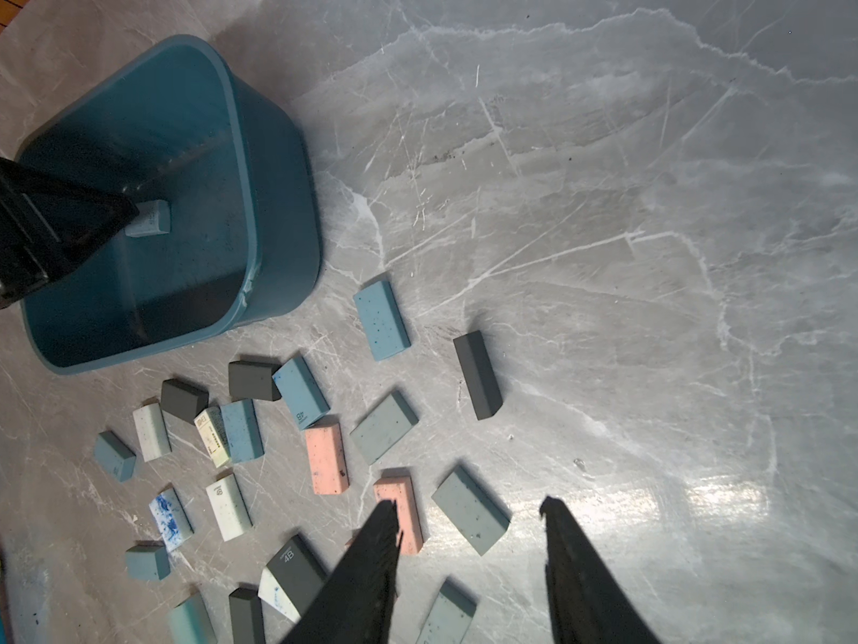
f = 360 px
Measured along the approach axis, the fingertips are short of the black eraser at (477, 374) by 0.103 meters.
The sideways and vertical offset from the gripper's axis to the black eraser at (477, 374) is 0.002 meters right and 0.029 meters down.
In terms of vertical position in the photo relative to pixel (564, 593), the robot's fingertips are further up.
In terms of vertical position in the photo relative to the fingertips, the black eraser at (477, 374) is further up.
